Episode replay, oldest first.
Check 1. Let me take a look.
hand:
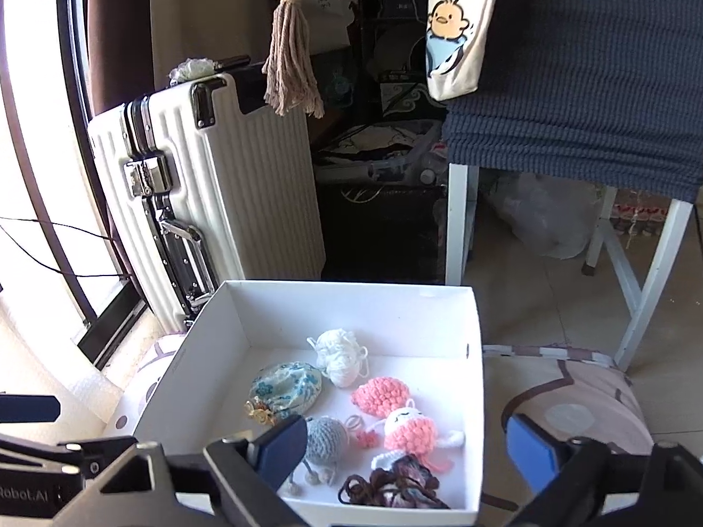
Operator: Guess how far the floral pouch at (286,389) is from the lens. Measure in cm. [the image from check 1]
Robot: 44.8 cm
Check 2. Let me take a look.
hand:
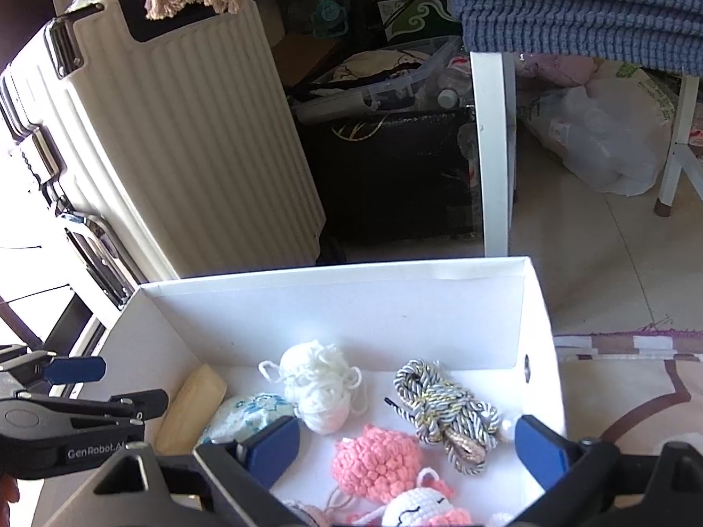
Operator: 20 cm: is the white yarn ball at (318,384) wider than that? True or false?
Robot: false
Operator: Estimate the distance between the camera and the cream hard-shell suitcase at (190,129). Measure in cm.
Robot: 31.2 cm
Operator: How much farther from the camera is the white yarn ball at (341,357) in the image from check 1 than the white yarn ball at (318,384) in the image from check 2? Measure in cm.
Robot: 18.6 cm
